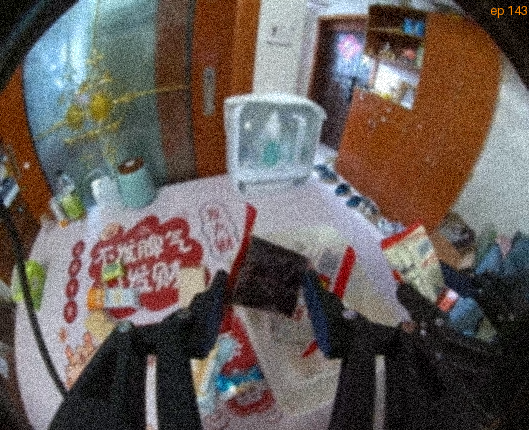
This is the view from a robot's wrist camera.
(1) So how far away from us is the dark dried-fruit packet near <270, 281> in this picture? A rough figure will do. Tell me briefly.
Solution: About 110 millimetres.
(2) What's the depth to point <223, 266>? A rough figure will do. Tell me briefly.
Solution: About 430 millimetres.
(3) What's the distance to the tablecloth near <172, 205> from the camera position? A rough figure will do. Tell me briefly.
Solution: Roughly 554 millimetres from the viewpoint.
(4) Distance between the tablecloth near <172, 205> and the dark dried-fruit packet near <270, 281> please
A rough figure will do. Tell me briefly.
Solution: Approximately 527 millimetres.
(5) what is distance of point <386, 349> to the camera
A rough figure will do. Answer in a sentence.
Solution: Point <386, 349> sits about 61 millimetres away.
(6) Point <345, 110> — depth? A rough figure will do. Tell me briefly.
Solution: Somewhere near 2255 millimetres.
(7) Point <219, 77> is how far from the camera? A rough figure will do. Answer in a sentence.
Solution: I'd say 465 millimetres.
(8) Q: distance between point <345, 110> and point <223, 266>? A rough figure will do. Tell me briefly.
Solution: Straight line: 2714 millimetres.
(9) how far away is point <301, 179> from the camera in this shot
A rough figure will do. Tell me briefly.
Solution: About 619 millimetres.
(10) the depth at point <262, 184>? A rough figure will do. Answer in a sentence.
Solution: The camera is 574 millimetres from point <262, 184>.
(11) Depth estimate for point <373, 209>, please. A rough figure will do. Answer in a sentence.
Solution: Point <373, 209> sits about 1666 millimetres away.
